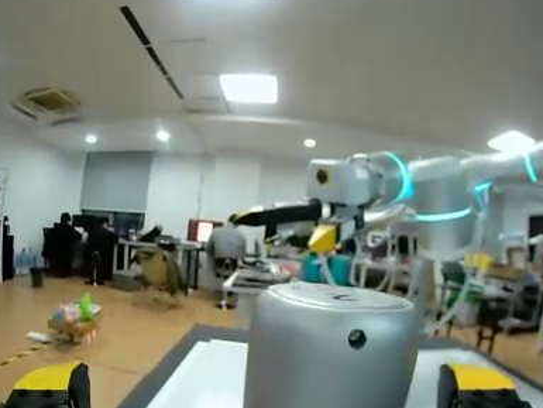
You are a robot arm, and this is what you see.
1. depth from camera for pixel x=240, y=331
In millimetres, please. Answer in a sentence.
Pixel x=240, y=331 sits 640 millimetres from the camera.
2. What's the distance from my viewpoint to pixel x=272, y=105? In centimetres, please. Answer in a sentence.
Relative to the camera, pixel x=272, y=105 sits at a depth of 357.7 centimetres.
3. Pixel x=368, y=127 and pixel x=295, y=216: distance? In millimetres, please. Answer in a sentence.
The distance of pixel x=368, y=127 from pixel x=295, y=216 is about 3775 millimetres.
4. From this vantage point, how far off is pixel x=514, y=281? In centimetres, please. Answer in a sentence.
Pixel x=514, y=281 sits 297.5 centimetres from the camera.
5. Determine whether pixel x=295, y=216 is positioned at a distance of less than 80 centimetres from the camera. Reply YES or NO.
YES
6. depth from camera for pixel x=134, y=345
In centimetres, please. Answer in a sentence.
The estimated depth of pixel x=134, y=345 from the camera is 209.6 centimetres.
